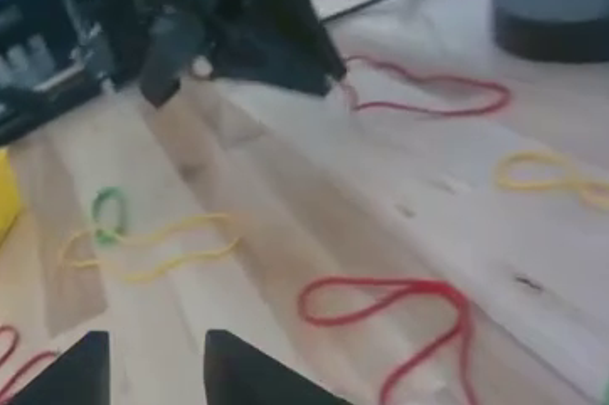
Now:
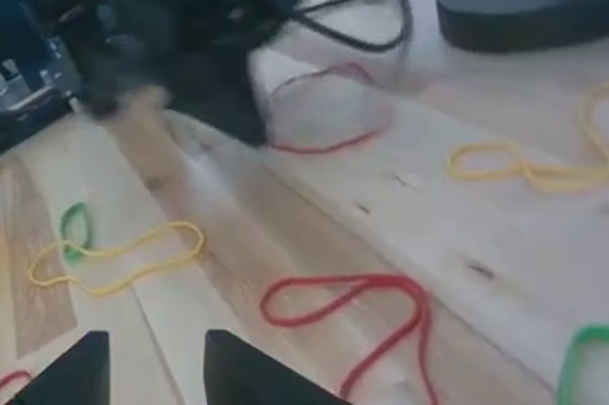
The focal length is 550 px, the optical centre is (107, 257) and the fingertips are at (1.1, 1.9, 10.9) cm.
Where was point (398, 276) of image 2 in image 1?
[440, 283]
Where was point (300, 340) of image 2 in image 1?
[338, 340]
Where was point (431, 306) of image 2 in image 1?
[473, 315]
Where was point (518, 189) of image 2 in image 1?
[571, 203]
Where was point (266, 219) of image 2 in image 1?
[305, 216]
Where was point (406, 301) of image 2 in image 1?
[448, 309]
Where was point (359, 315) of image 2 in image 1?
[399, 319]
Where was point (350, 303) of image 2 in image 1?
[391, 307]
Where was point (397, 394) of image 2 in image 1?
[437, 400]
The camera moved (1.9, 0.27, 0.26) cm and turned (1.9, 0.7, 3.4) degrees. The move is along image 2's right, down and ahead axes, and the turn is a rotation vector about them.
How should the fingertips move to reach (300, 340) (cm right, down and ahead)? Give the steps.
Match in image 1: (338, 340)
Lens distortion: small
Without the rotation = (338, 340) rotated by (-1.9, -0.7, -3.4) degrees = (336, 345)
Parallax in x = 336 - 300 = 36 px
Pixels from centre = 336 - 107 = 229 px
Depth = (focal length * move right - pixels from centre * move ahead) / parallax = (550 * 1.9 - 229 * 0.26) / 36 = (1045 - 59.54) / 36 = 985.46 / 36 = 27.4 cm
Right of the camera = (x - centre x) * depth / focal length = (300 - 107) * 27.4 / 550 = 9.6 cm
Down from the camera = (y - centre y) * depth / focal length = (340 - 257) * 27.4 / 550 = 4.1 cm
Offset = (right, down, depth) - fingertips = (9.6, 4.1, 27.4) - (1.1, 1.9, 10.9) = (8.5, 2.2, 16.5) cm
Between the fingers? no
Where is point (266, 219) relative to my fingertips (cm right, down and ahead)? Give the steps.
Match in image 1: (305, 216)
Lens distortion: small
Without the rotation = (305, 216) rotated by (-1.9, -0.7, -3.4) degrees = (295, 223)
Parallax in x = 295 - 266 = 29 px
Pixels from centre = 295 - 107 = 188 px
Depth = (focal length * move right - pixels from centre * move ahead) / parallax = (550 * 1.9 - 188 * 0.26) / 29 = (1045 - 48.88) / 29 = 996.12 / 29 = 34.3 cm
Right of the camera = (x - centre x) * depth / focal length = (266 - 107) * 34.3 / 550 = 9.9 cm
Down from the camera = (y - centre y) * depth / focal length = (219 - 257) * 34.3 / 550 = -2.4 cm
Offset = (right, down, depth) - fingertips = (9.9, -2.4, 34.3) - (1.1, 1.9, 10.9) = (8.8, -4.3, 23.4) cm
Between the fingers? no
